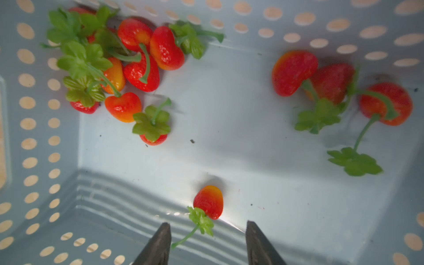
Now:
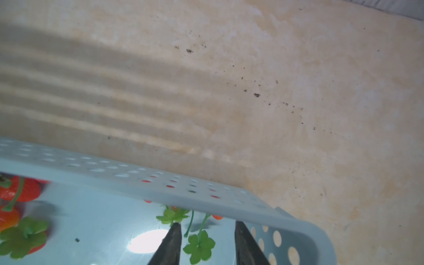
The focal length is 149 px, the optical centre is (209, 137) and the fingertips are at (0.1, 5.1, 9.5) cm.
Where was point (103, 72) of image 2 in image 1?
out of view
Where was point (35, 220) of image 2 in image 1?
[158, 110]
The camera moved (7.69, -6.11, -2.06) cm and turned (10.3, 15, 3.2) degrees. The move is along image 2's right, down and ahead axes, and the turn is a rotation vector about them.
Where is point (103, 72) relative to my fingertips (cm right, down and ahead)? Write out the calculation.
Same point in image 1: out of view, so can't triangulate
Estimated depth ≈ 14.3 cm
Right of the camera ≈ -10.2 cm
Down from the camera ≈ -5.8 cm
Offset = (right, down, depth) − fingertips = (-10.2, -5.8, 14.3) − (0.1, 5.1, 9.5) = (-10.3, -10.9, 4.8) cm
If I closed now, would that point be between the fingertips? no
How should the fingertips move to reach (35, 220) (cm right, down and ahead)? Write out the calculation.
Same point in image 1: (158, 110)
Lens distortion: small, but non-square pixels can throw off triangulation
Estimated depth ≈ 12.9 cm
Right of the camera ≈ -15.2 cm
Down from the camera ≈ 6.7 cm
Offset = (right, down, depth) − fingertips = (-15.2, 6.7, 12.9) − (0.1, 5.1, 9.5) = (-15.3, 1.6, 3.4) cm
If I closed now, would that point be between the fingertips? no
